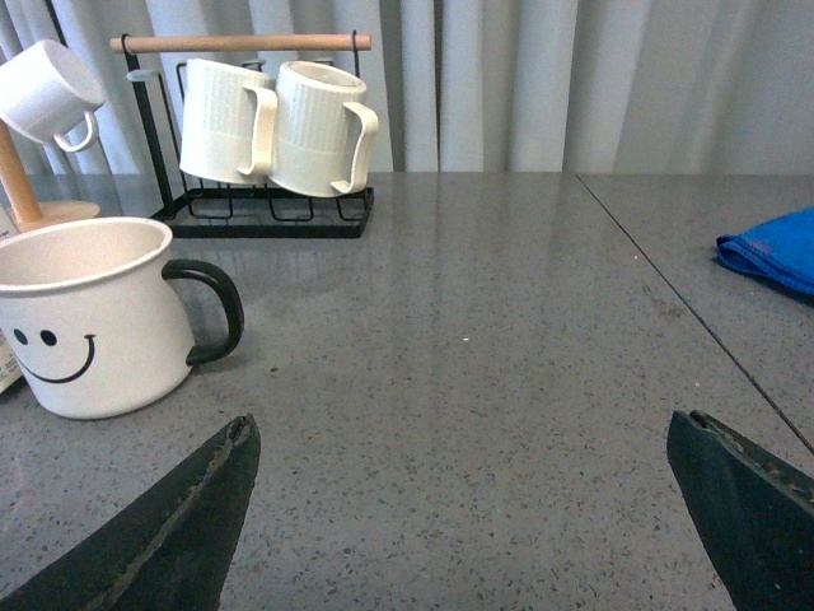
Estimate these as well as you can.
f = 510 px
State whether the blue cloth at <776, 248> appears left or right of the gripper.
That's right.
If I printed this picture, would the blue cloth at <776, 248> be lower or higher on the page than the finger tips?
The blue cloth at <776, 248> is higher in the picture.
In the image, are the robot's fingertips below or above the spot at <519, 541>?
The robot's fingertips appear above the spot at <519, 541> in the image.
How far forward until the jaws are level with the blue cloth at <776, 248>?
Approximately 309 millimetres.
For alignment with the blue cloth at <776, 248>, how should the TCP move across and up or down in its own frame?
Move the gripper 295 millimetres to the right and 92 millimetres down.
